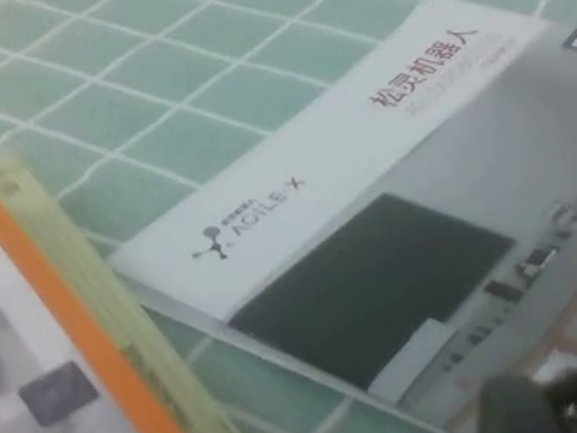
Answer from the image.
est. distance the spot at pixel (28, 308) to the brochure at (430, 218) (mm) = 132
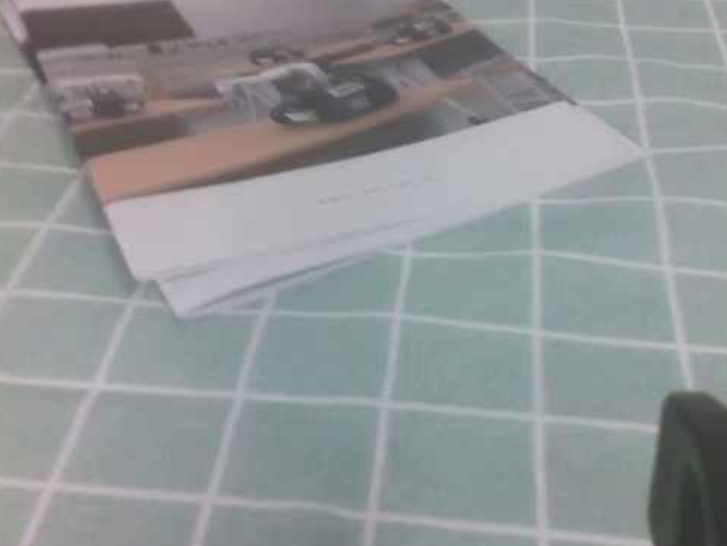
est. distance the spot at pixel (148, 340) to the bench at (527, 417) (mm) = 131
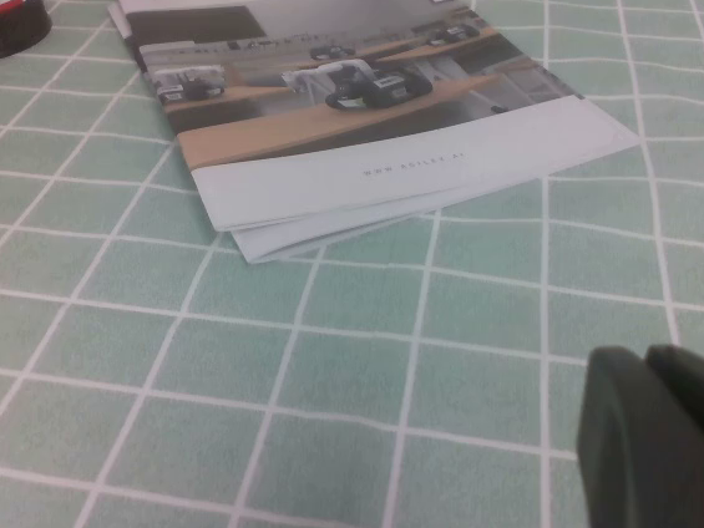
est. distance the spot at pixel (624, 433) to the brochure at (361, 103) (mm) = 347
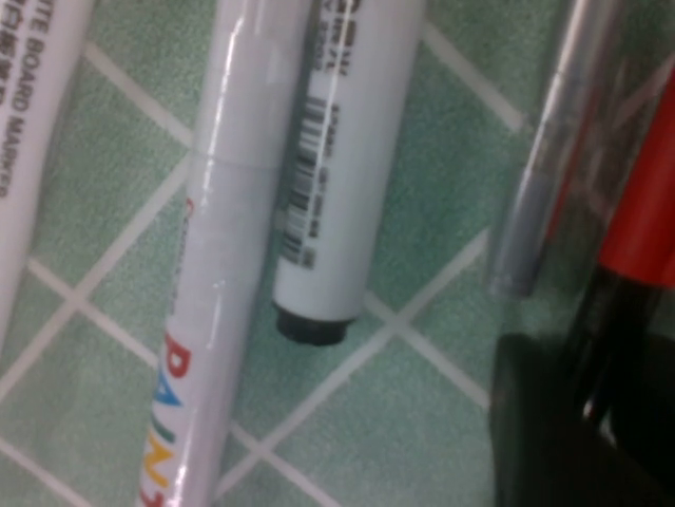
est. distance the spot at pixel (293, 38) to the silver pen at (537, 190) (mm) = 46
